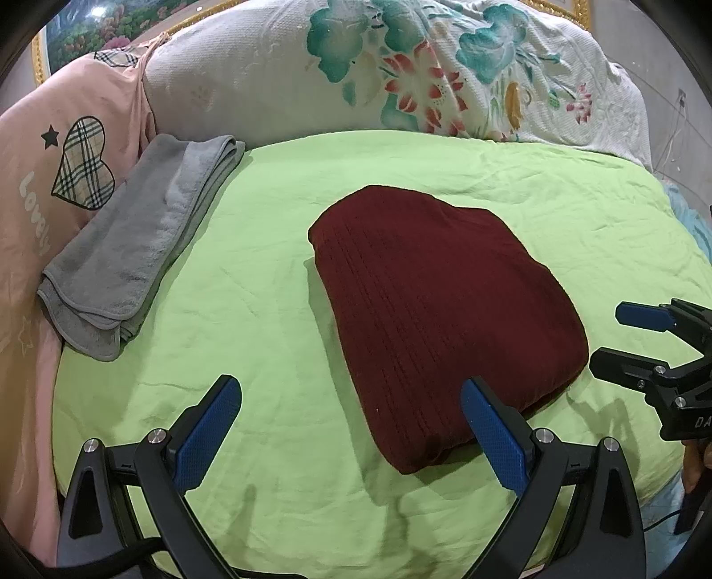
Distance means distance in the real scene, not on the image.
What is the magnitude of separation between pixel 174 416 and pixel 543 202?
2.021ft

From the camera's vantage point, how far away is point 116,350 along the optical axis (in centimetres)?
26.4

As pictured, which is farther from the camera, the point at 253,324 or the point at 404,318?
the point at 253,324

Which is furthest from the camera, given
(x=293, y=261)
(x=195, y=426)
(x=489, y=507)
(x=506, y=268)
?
(x=293, y=261)

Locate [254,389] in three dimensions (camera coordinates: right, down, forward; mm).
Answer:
(-89, 82, 239)

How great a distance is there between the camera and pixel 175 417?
0.218 metres

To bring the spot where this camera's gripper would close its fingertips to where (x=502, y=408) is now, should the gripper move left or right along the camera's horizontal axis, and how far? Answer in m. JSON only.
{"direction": "right", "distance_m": 0.055}

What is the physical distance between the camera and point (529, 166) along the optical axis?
41.8 centimetres

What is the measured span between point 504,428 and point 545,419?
0.185 m

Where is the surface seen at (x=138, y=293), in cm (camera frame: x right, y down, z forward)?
(-28.3, -0.9, 29.1)

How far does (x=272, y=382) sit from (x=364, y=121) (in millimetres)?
526

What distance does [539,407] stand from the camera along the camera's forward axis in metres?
0.195

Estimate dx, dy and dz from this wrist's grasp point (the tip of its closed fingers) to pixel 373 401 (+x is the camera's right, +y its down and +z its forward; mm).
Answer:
(16, 31, 41)

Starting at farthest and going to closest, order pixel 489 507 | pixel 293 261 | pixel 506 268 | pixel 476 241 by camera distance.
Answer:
pixel 293 261 → pixel 476 241 → pixel 506 268 → pixel 489 507

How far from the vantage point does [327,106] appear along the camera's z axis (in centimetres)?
46.4

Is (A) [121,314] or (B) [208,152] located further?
(B) [208,152]

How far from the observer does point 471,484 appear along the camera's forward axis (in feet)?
0.551

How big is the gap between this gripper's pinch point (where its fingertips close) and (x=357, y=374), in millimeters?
66

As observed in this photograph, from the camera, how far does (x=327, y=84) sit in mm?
424

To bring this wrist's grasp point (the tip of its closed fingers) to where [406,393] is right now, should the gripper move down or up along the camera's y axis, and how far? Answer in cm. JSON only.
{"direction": "down", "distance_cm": 2.2}

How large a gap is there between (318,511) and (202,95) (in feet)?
2.344

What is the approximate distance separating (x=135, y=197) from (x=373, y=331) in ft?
1.801

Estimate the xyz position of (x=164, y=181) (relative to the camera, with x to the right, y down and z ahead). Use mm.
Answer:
(-364, -234, 417)

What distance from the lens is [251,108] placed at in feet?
1.478

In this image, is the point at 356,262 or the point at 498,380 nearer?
the point at 498,380

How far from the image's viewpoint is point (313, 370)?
0.248 meters

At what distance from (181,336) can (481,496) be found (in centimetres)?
34.9
